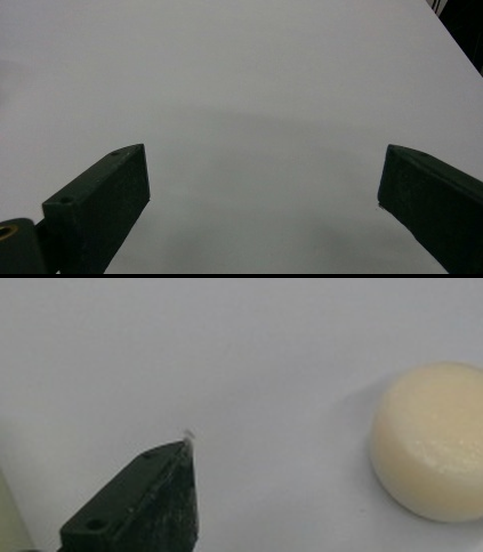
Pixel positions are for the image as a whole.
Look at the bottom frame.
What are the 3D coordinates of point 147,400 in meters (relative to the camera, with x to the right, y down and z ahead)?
(-0.044, -0.007, 0.221)

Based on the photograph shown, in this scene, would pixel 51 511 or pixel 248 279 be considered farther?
pixel 248 279

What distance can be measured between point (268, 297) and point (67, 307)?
0.11 m

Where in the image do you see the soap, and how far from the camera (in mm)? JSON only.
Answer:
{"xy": [451, 440], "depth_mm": 154}

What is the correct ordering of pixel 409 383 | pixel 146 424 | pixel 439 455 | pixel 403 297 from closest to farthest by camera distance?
pixel 439 455 < pixel 409 383 < pixel 146 424 < pixel 403 297

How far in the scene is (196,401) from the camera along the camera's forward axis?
218mm

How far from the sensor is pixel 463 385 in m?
0.17

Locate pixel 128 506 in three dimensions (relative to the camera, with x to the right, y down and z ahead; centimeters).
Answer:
(-1.8, 1.5, 7.4)

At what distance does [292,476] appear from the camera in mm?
189

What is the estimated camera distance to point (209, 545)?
173mm

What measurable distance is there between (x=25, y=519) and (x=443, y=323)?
0.763ft

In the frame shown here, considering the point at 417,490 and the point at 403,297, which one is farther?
the point at 403,297

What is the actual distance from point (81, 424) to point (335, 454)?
117 mm

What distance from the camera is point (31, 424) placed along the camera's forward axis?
0.22 m

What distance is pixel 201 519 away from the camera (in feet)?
0.59

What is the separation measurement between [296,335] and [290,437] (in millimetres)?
70

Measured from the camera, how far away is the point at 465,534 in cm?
16.5

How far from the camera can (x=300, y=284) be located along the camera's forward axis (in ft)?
0.89
